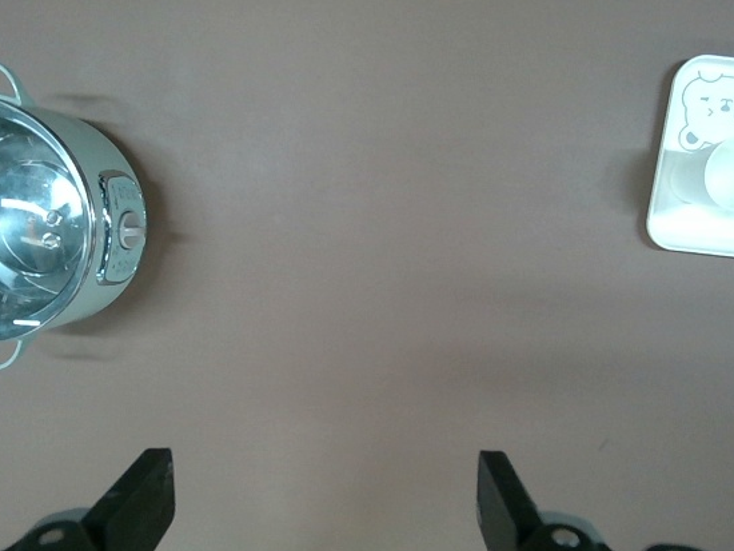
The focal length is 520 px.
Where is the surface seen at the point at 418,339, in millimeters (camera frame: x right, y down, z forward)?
(63, 79, 639)

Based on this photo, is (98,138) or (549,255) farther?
(549,255)

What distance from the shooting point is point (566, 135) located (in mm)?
608

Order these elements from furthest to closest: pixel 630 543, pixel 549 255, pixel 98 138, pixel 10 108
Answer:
pixel 630 543
pixel 549 255
pixel 98 138
pixel 10 108

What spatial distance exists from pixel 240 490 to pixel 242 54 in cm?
54.4

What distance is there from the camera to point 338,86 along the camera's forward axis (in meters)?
0.605

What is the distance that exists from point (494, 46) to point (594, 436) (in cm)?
49.0

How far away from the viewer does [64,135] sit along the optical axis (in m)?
0.503

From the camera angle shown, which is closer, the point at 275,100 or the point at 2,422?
the point at 275,100

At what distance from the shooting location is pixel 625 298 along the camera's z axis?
629 millimetres

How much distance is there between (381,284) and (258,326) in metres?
0.161

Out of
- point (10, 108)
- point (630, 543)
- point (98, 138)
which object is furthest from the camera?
point (630, 543)

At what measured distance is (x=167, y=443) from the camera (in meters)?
0.662

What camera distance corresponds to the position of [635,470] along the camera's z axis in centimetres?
65.4

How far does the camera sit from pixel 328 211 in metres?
0.623

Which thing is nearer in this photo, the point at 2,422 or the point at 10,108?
the point at 10,108

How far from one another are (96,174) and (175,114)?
0.463 feet

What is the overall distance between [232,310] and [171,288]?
8.1 centimetres

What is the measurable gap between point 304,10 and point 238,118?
0.476 feet

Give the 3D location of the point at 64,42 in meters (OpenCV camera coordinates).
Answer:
(-0.358, -0.276, 0.604)

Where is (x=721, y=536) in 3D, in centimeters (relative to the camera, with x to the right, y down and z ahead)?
(45.4, 33.6, 66.2)

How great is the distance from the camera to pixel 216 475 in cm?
66.5

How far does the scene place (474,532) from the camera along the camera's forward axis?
0.668m
